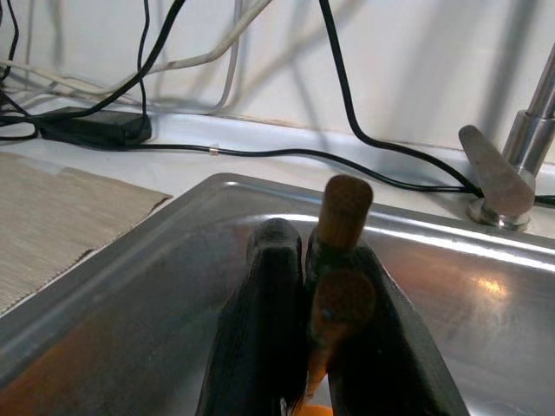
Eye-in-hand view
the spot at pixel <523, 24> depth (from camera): 0.275 metres.
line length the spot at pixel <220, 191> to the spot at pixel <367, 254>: 0.264 metres.
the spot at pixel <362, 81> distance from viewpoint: 0.338 metres.
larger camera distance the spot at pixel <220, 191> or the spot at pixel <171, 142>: The spot at pixel <171, 142>.
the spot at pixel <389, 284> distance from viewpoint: 0.071 metres.
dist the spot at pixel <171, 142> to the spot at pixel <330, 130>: 0.195 metres.
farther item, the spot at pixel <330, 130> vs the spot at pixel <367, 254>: The spot at pixel <330, 130>.
